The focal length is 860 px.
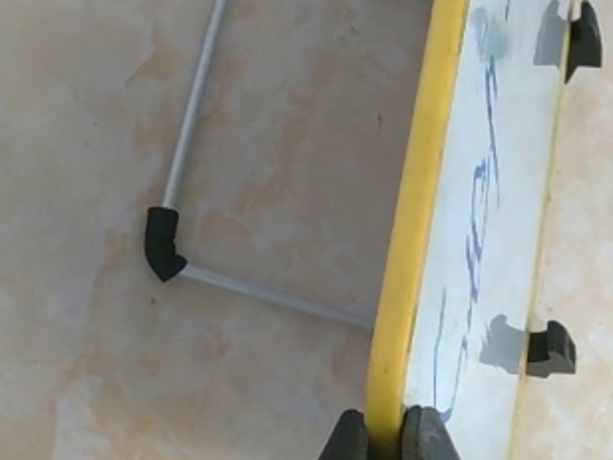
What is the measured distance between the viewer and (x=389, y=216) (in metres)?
0.347

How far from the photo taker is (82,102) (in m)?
0.312

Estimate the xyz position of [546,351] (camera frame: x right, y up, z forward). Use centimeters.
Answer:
(9.4, -4.7, 32.6)

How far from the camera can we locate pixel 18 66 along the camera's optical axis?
1.006 ft

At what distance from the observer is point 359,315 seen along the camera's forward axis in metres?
0.329

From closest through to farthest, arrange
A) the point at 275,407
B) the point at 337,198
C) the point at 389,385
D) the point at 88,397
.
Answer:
the point at 389,385 → the point at 88,397 → the point at 275,407 → the point at 337,198

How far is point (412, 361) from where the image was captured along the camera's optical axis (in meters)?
0.136

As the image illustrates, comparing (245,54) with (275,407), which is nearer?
(275,407)

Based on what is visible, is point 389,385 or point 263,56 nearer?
point 389,385

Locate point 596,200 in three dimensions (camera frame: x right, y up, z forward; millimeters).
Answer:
(138, 14, 400)

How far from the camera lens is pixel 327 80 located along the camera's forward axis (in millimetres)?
352

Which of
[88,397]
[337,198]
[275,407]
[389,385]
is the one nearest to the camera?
[389,385]

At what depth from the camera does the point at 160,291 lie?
1.002 feet

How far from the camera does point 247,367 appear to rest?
311 mm

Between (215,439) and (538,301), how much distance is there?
15.9cm

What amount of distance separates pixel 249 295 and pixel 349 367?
0.154 ft

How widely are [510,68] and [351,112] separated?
0.487ft

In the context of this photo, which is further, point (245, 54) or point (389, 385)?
point (245, 54)

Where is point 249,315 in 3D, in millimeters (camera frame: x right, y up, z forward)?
(-20, -32, 316)

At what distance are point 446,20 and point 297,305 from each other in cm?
18.3

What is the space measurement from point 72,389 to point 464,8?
7.60 inches

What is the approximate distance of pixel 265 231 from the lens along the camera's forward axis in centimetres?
32.6

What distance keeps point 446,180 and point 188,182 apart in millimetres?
183
